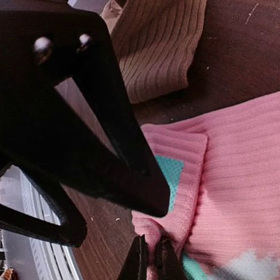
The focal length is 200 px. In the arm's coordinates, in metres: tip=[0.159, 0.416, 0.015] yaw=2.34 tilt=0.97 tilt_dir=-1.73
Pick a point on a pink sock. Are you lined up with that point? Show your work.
Pink sock: pixel (263, 169)
Where the gripper would land if it went straight down: (153, 244)
Gap right in the image: about 0.056 m
Gap up in the image: about 0.032 m
Image right, in the arm's axes = (cos(yaw), sin(yaw)) = (cos(2.34), sin(2.34)) = (-0.696, 0.718)
Image up, in the arm's axes = (-sin(yaw), cos(yaw)) = (-0.718, -0.696)
Move = gap right * image right + gap up * image up = 0.056 * (-0.696, 0.718) + 0.032 * (-0.718, -0.696) = (-0.062, 0.018) m
Target = tip + move = (0.159, 0.416) + (-0.062, 0.018) = (0.097, 0.434) m
Length of the move = sqrt((-0.062)^2 + 0.018^2) = 0.065 m
Lined up (within 0.02 m)? 0.065 >= 0.02, so no
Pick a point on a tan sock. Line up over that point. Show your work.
Tan sock: pixel (158, 47)
Where the gripper would land if it went straight down: (153, 244)
Gap right in the image: about 0.012 m
Gap up in the image: about 0.115 m
Image right, in the arm's axes = (cos(yaw), sin(yaw)) = (cos(2.34), sin(2.34)) = (-0.696, 0.718)
Image up, in the arm's axes = (-sin(yaw), cos(yaw)) = (-0.718, -0.696)
Move = gap right * image right + gap up * image up = 0.012 * (-0.696, 0.718) + 0.115 * (-0.718, -0.696) = (-0.091, -0.071) m
Target = tip + move = (0.159, 0.416) + (-0.091, -0.071) = (0.068, 0.345) m
Length of the move = sqrt((-0.091)^2 + (-0.071)^2) = 0.115 m
Lined up to begin with (within 0.02 m)? 0.115 >= 0.02, so no
